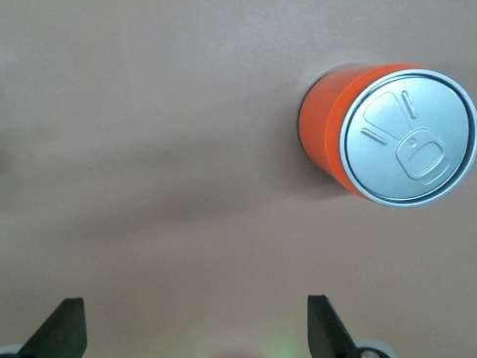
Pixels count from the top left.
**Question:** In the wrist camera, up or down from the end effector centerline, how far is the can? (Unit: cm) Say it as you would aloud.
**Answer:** seven centimetres up

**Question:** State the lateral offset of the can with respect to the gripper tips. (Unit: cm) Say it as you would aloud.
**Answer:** twenty-one centimetres to the right

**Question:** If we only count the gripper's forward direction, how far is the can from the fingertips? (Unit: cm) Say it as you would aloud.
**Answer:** twenty-eight centimetres

